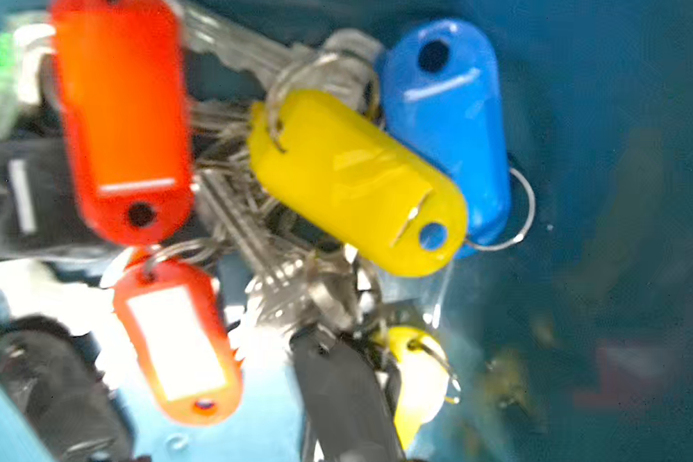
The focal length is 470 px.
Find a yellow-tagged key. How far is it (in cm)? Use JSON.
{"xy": [360, 185], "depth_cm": 9.1}
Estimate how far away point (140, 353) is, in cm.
10.5
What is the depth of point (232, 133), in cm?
10.0
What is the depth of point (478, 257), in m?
0.112
